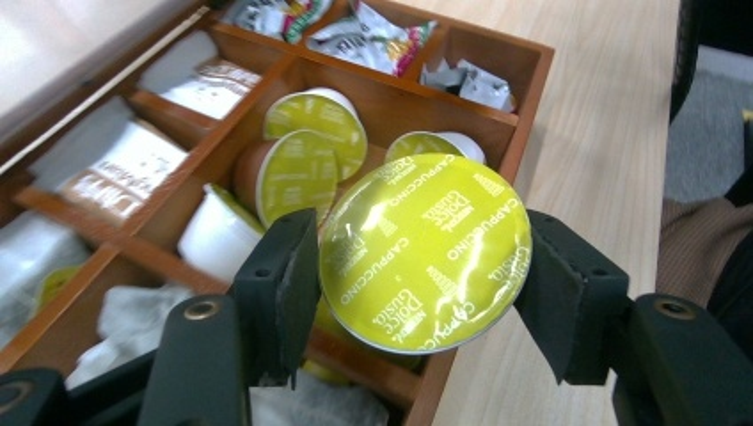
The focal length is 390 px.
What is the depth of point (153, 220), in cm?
15.1
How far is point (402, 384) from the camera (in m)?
0.12
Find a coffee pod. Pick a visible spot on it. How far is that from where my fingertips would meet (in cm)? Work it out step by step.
Where the fingertips would meet: pixel (409, 238), depth ~ 11.4 cm
Coffee pod: pixel (425, 258), depth ~ 8.3 cm
Forward = object depth - fingertip depth = 8.3 - 11.4 = -3.1 cm
Right of the fingertips ~ 0.1 cm
Down from the fingertips ~ 0.2 cm
Straight-line distance = sqrt(forward**2 + right**2 + down**2) = sqrt((-3.1)**2 + 0.1**2 + 0.2**2) = 3.1 cm
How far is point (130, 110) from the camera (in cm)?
18.8
